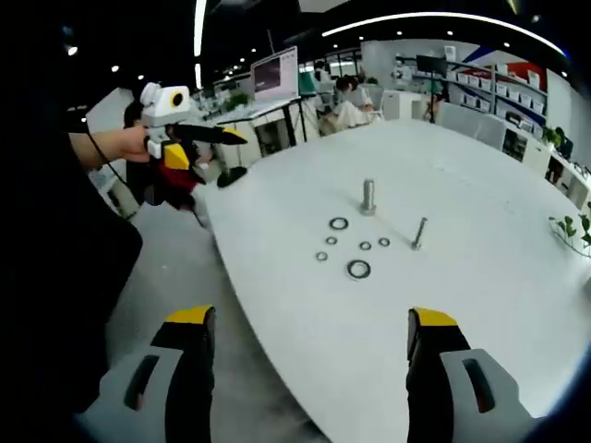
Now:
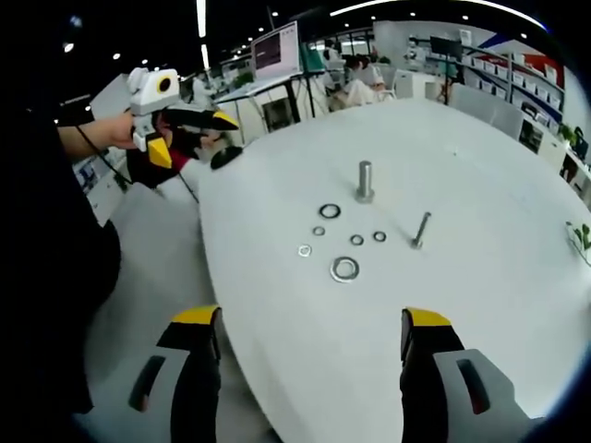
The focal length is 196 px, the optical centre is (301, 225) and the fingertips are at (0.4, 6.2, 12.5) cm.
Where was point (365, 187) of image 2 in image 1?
[368, 202]
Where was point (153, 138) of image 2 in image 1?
[170, 144]
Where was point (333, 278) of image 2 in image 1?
[349, 277]
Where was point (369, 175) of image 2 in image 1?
[372, 191]
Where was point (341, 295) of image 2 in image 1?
[356, 292]
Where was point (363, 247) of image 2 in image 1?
[371, 251]
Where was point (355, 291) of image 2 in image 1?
[369, 288]
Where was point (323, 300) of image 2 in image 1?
[342, 297]
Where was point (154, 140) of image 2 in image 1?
[171, 145]
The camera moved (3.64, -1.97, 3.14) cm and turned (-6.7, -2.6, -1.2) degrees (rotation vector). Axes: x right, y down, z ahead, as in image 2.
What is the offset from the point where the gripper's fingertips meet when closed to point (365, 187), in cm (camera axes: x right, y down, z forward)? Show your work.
In image 1: (368, 202)
Lens distortion: too large to triangulate
Depth by eye ≈ 28.3 cm
Right of the camera ≈ 9.6 cm
Down from the camera ≈ -5.8 cm
Offset = (right, down, depth) - fingertips = (9.6, -5.8, 28.3) - (0.4, 6.2, 12.5) = (9.2, -12.0, 15.8) cm
Is that point where the fingertips would close? no
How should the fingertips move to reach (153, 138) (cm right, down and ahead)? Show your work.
In image 1: (170, 144)
Lens distortion: too large to triangulate
Depth by eye ≈ 17.6 cm
Right of the camera ≈ -18.6 cm
Down from the camera ≈ -11.0 cm
Offset = (right, down, depth) - fingertips = (-18.6, -11.0, 17.6) - (0.4, 6.2, 12.5) = (-19.0, -17.2, 5.1) cm
Is that point where the fingertips would close? no
